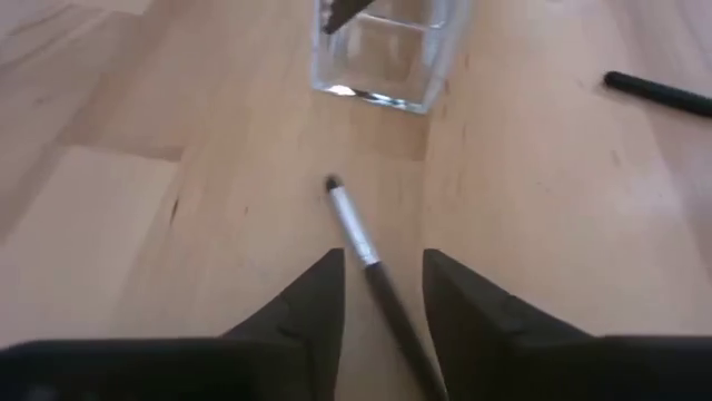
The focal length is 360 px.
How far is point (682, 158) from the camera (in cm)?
16.6
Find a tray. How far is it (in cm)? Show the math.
Location: (384, 56)
Edges: (312, 56), (452, 56)
Apparent span = 452 − 312 = 140 px
Actual span ≈ 7.1 cm
Distance from the camera = focal length × actual span / apparent span = 360 × 7.1 / 140 = 18.3 cm
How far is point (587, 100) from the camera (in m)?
0.178
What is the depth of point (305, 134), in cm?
14.9
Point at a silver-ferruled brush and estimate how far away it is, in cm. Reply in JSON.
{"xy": [356, 235], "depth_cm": 12.8}
